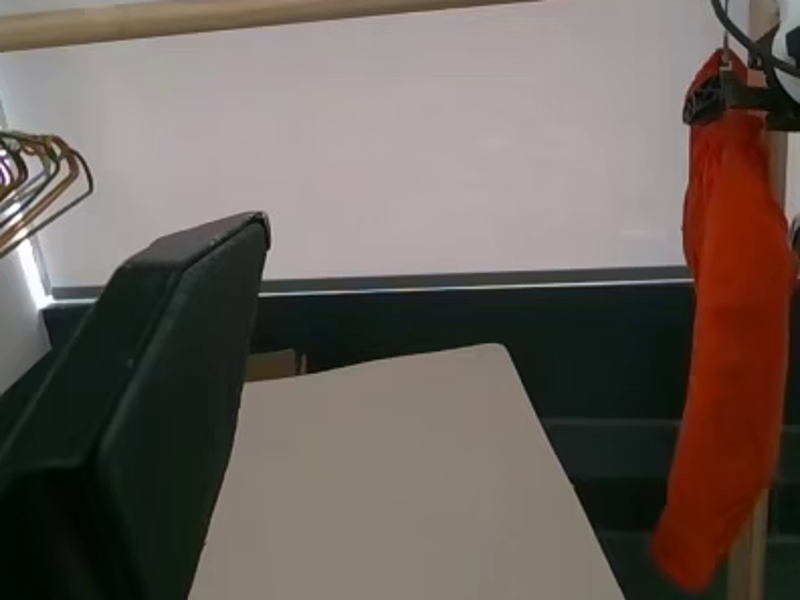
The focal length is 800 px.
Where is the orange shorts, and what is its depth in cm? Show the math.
Location: (730, 338)
Edge pixels: (692, 348), (789, 357)
Apparent span = √((789 − 692)² + (357 − 348)²) = 97 px
Physical span ≈ 7.2 cm
Depth = focal length × physical span / apparent span = 800 × 7.2 / 97 = 59.4 cm
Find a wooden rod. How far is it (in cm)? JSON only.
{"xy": [334, 1], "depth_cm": 61.9}
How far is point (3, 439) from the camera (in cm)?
6.3
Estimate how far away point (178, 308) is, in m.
0.075
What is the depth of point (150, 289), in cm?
7.7
